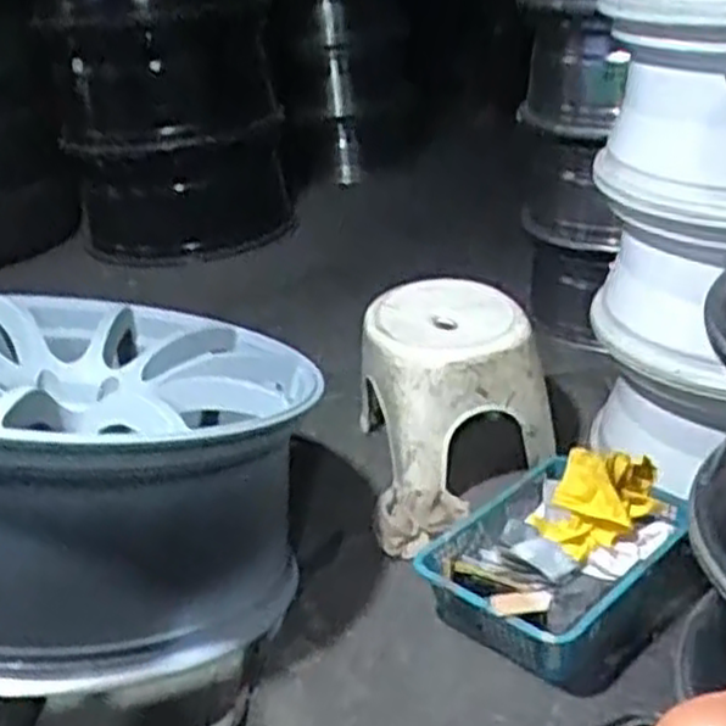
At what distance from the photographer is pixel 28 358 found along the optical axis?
1.239 m

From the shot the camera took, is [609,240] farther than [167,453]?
Yes

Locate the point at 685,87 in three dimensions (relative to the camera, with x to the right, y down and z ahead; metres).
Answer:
(0.368, -0.315, 1.075)

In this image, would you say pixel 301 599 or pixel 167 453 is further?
pixel 301 599

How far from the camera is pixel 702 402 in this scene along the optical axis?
1177 millimetres

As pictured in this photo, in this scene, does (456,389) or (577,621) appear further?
(456,389)

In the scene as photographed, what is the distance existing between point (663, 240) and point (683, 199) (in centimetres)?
7.1

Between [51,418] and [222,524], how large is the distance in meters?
0.217

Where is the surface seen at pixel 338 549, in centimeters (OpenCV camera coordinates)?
(-3.3, 24.8, 124.6)

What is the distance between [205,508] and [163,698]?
261mm

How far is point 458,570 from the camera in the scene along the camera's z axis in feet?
3.636

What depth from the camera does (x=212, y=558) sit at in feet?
3.333

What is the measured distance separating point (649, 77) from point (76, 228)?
1975 millimetres

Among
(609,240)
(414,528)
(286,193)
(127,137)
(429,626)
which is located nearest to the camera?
(429,626)

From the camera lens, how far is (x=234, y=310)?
2644 millimetres

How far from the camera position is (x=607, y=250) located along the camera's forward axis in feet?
5.427

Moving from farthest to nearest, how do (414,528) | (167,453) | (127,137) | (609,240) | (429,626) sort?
(127,137) > (609,240) > (414,528) > (429,626) > (167,453)

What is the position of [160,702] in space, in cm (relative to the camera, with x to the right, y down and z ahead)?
(-22.5, 37.7, 104.6)

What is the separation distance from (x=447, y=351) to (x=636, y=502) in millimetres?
316

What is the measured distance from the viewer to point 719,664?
3.342 feet

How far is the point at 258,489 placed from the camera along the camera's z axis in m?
1.045

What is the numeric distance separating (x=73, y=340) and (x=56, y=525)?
0.485m

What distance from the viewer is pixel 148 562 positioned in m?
0.956
